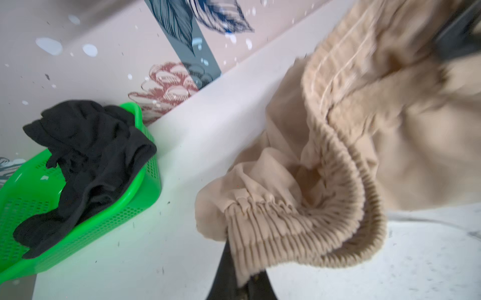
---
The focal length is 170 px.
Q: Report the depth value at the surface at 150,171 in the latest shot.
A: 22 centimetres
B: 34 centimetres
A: B
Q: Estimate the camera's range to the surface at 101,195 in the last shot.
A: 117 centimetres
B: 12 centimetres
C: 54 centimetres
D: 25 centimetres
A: D
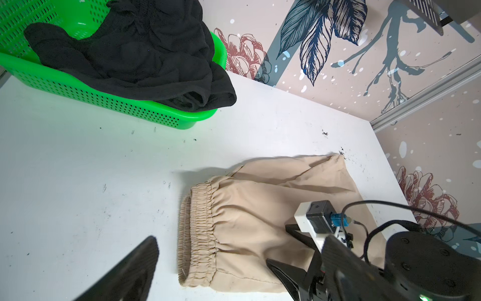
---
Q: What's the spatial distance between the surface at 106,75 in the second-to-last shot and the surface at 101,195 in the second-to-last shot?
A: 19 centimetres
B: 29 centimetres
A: B
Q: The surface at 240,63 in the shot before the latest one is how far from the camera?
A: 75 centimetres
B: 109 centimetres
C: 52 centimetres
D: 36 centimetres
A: C
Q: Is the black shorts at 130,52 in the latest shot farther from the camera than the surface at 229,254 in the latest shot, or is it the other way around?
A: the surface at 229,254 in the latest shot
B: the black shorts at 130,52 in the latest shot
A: B
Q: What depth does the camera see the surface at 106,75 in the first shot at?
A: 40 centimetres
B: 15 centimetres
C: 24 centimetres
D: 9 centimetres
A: A
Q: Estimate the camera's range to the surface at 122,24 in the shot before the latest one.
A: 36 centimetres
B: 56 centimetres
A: A
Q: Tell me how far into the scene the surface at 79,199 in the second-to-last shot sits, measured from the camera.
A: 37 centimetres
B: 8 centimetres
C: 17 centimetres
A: A
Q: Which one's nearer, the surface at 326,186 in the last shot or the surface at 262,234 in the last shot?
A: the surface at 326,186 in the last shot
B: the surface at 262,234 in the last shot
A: B
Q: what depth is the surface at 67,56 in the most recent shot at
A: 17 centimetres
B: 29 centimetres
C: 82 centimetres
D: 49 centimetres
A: B
